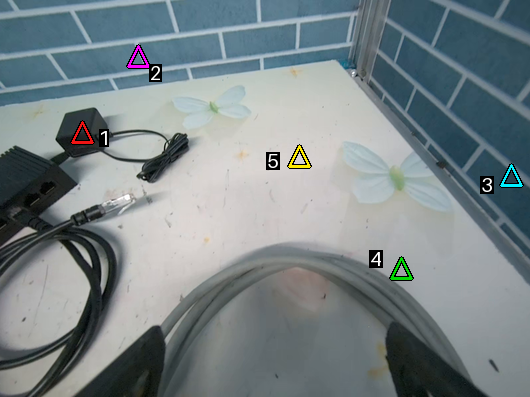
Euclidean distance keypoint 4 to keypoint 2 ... 17.6 inches
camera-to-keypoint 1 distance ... 9.9 inches
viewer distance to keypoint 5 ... 9.7 inches
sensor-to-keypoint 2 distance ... 14.5 inches
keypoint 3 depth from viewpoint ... 8.8 inches
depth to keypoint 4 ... 6.5 inches
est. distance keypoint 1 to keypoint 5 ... 9.3 inches
